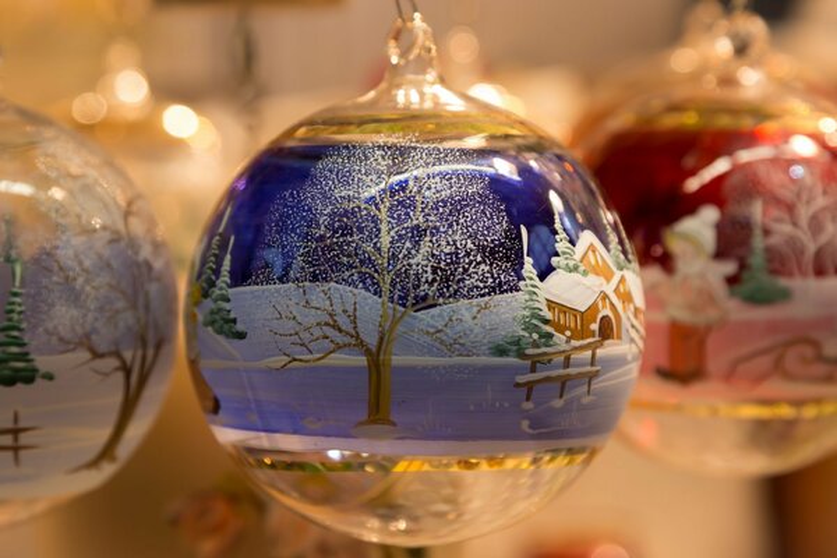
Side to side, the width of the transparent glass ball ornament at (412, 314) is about 8.0 centimetres.
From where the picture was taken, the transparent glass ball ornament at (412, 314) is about 41.1 centimetres away.
